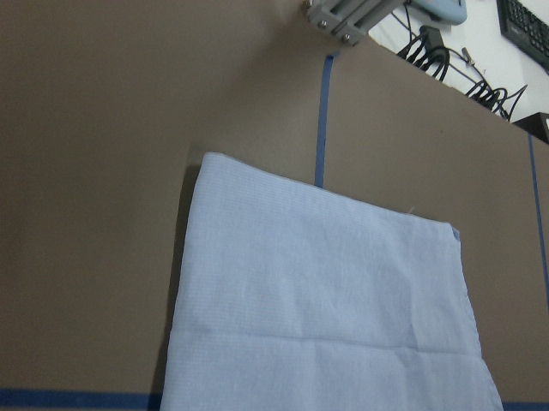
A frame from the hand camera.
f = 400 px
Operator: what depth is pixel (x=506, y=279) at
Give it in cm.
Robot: 49.8
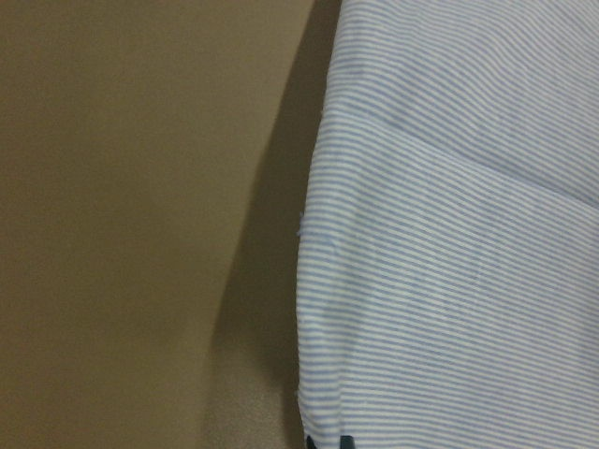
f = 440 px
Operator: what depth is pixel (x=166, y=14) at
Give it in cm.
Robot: 16.5
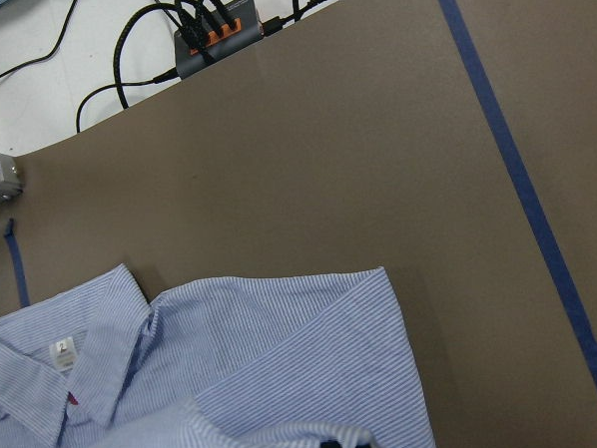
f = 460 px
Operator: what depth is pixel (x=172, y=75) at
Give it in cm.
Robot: 47.4
